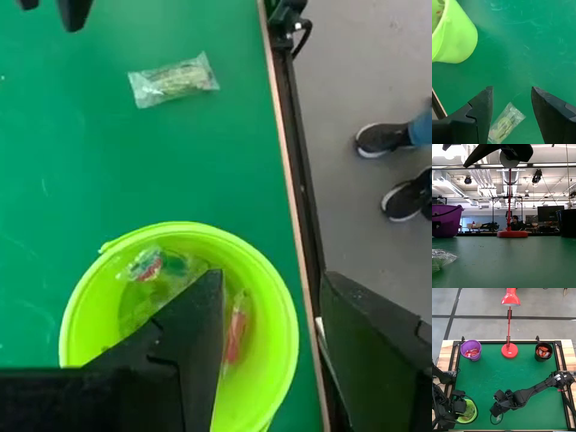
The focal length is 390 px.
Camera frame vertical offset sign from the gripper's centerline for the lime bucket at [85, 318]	down
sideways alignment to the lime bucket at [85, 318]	left 10.9cm
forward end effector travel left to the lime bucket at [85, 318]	11.6cm
